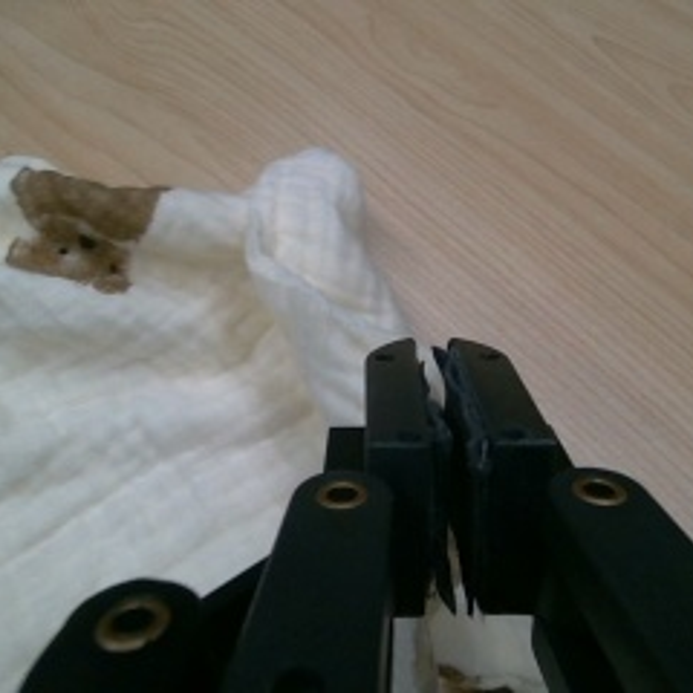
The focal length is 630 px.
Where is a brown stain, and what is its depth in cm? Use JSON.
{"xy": [90, 218], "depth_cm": 18.0}
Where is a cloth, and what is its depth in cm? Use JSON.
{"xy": [88, 362], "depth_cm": 16.8}
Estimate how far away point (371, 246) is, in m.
0.196
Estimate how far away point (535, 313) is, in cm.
18.2
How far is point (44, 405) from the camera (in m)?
0.161
